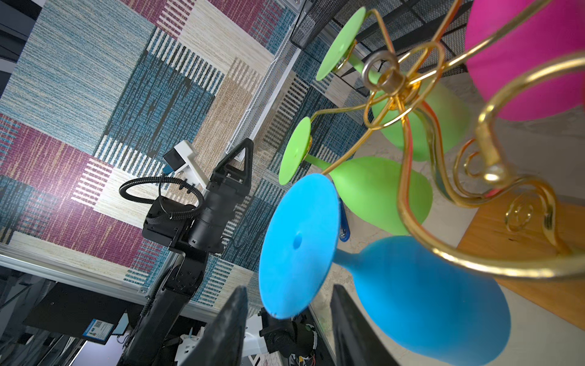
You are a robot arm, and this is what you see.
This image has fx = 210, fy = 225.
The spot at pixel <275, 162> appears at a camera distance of 29.7 inches.
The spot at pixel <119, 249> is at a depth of 26.2 inches.
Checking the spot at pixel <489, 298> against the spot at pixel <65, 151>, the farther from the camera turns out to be the spot at pixel <65, 151>.
